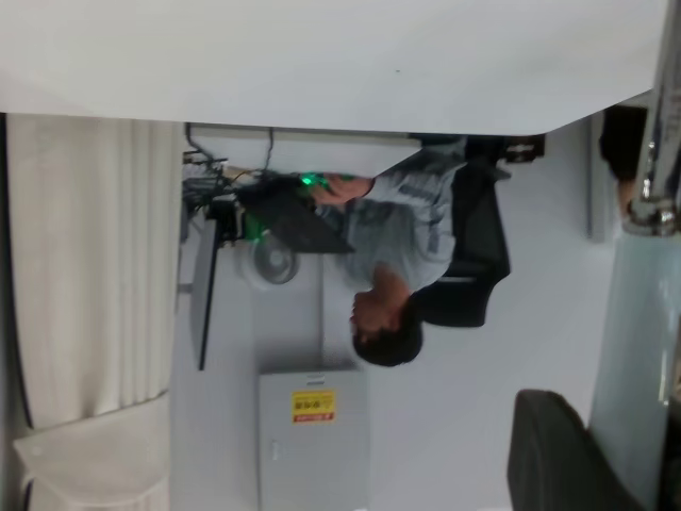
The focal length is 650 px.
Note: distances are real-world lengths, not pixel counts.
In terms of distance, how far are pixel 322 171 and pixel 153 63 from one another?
1.161 meters

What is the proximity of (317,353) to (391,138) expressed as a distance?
2.482m

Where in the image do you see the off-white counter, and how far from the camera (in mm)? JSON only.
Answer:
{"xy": [319, 52], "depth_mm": 476}

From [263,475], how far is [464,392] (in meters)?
1.220

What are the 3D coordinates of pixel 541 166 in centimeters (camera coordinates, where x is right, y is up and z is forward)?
(115.9, 53.3, 366.3)

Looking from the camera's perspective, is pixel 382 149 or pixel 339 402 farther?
pixel 339 402

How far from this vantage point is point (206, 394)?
356.5 centimetres

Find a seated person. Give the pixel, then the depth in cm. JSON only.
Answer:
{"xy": [414, 266], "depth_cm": 228.3}

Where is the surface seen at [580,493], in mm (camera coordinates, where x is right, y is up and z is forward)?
(33, -32, 89)

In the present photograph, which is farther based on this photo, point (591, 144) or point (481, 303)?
point (591, 144)

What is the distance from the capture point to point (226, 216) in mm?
2364

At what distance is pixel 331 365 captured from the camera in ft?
11.987

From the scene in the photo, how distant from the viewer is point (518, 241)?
3666 mm

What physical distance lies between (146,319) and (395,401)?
3.007 metres

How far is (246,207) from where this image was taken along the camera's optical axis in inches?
83.80

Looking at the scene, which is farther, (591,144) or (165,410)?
(591,144)

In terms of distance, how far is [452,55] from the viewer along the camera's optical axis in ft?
1.567

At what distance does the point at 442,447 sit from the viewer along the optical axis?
12.152 feet

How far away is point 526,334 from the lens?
3708 millimetres
